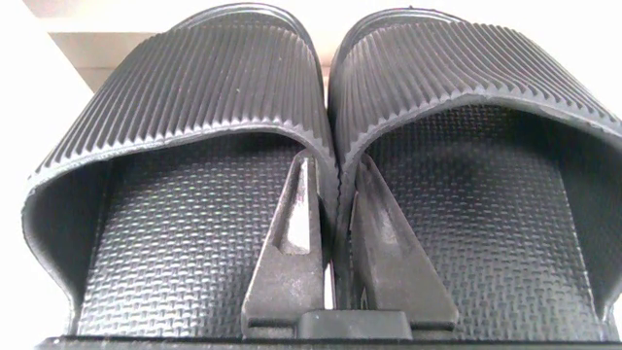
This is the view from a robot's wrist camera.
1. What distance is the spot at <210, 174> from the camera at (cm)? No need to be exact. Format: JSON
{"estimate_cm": 15}
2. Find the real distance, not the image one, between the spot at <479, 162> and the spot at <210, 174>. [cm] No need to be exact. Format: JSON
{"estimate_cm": 13}
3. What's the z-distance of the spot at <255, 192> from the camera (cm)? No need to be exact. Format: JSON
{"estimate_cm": 15}
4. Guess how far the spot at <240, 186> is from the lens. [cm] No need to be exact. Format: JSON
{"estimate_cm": 15}
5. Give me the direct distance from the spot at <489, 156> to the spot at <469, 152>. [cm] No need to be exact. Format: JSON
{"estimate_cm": 1}
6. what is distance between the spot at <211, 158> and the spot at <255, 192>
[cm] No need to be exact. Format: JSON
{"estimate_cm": 3}
